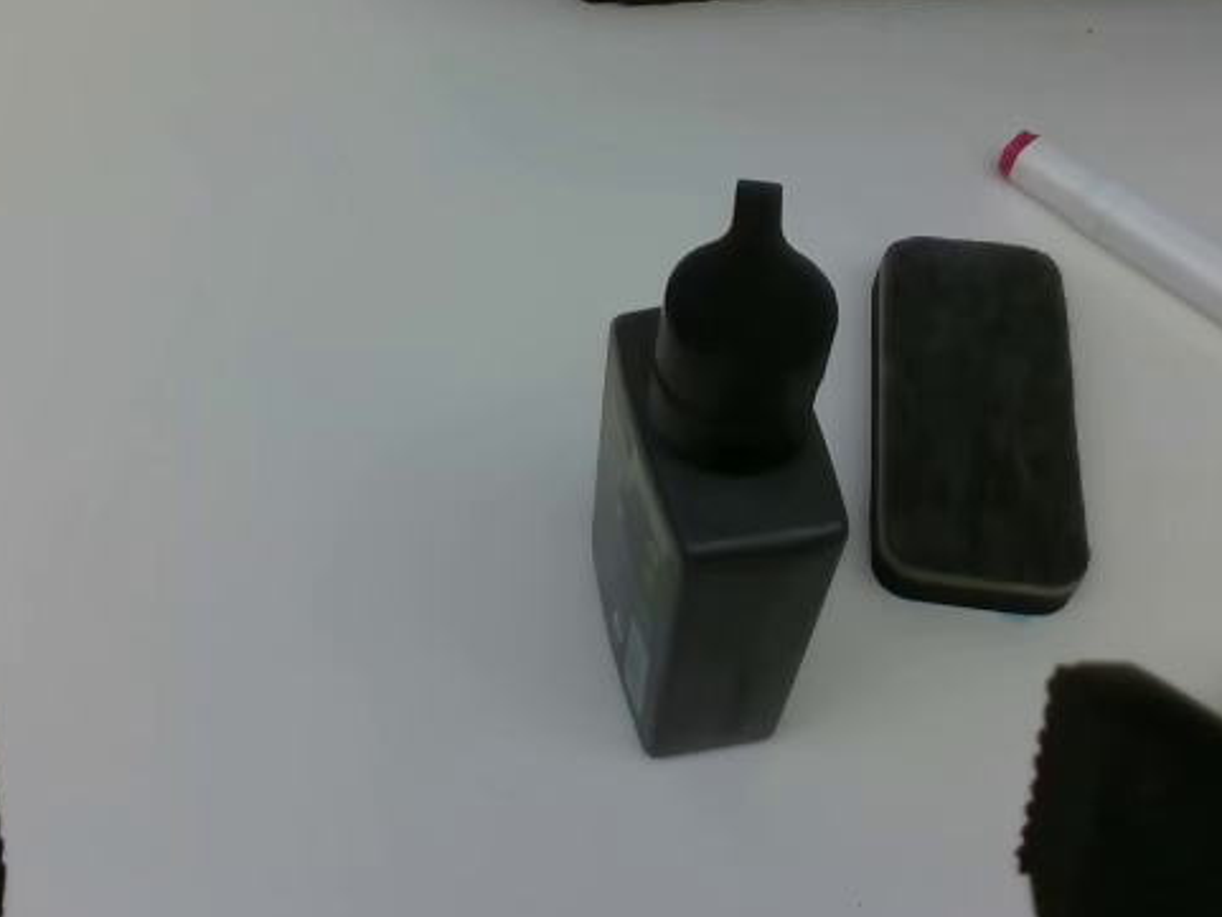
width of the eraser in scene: 5.2 cm
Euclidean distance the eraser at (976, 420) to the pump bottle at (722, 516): 14.0 cm
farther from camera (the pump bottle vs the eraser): the eraser
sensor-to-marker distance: 45.5 cm
